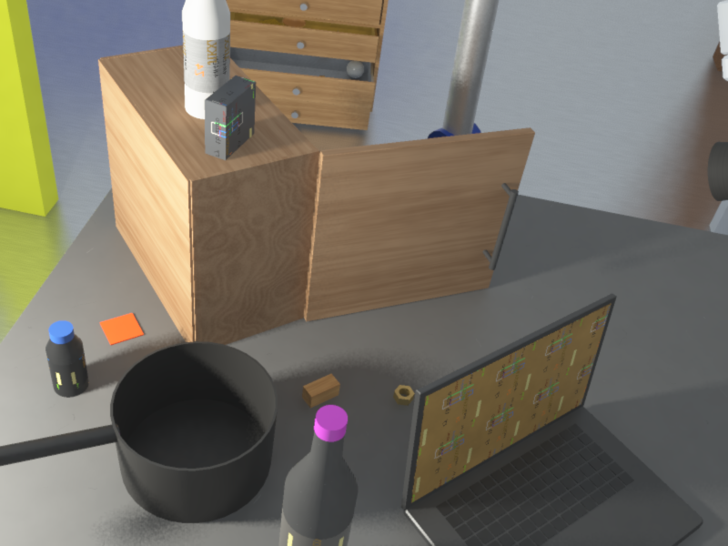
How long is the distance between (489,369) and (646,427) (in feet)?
1.20

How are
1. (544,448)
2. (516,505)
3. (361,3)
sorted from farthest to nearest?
1. (361,3)
2. (544,448)
3. (516,505)

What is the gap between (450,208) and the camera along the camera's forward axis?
1.21 metres

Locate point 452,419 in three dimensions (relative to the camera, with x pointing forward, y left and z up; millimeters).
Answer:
(972, -107, -178)

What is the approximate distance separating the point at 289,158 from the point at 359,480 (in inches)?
17.02

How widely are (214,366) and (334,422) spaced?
374 mm

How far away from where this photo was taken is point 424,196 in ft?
3.85

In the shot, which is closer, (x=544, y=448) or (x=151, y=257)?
(x=544, y=448)

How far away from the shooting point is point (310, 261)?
3.890ft

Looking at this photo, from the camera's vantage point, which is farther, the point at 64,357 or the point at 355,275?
the point at 355,275

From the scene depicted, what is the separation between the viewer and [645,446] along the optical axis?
115.9cm

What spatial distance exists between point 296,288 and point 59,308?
1.189ft

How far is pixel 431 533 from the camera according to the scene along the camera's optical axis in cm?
99.9

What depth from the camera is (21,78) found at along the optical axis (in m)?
2.07

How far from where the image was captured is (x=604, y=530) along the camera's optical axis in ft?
3.39

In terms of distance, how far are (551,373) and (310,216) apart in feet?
1.29

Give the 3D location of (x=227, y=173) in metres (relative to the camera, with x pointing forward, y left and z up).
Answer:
(1.004, 0.170, 0.125)

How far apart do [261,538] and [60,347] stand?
35.9cm

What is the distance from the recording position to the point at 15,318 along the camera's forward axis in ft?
6.74

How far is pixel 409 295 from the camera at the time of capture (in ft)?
4.30

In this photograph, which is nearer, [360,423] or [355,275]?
[360,423]

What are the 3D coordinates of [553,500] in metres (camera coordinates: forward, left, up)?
(1.058, -0.250, -0.299)

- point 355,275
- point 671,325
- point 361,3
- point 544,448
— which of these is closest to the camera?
point 544,448
